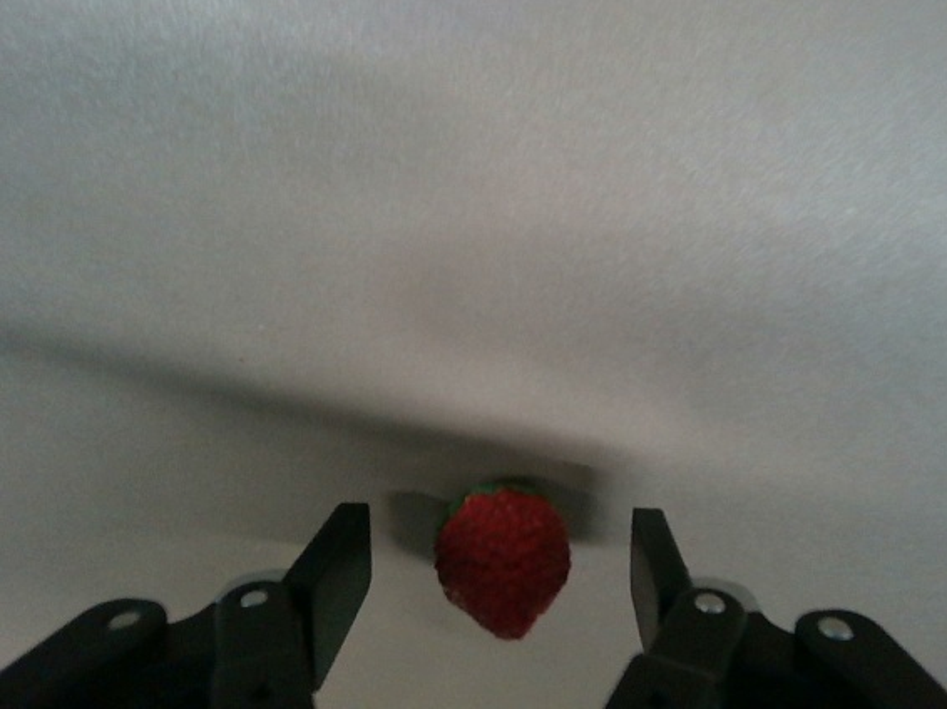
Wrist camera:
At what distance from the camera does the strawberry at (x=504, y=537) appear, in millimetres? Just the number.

140

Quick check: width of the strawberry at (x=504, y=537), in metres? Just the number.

0.029

